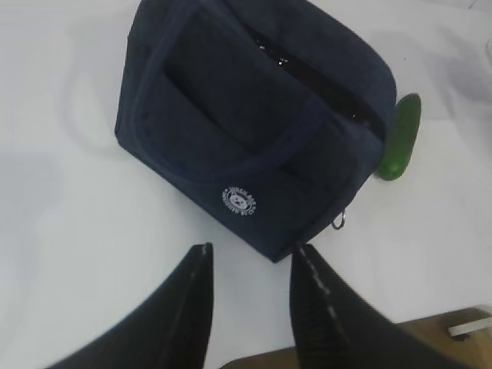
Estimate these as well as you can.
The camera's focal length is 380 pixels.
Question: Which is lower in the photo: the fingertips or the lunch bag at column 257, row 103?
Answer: the fingertips

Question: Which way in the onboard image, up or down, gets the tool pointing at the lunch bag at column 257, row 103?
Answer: up

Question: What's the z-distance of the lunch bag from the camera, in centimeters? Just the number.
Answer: 22

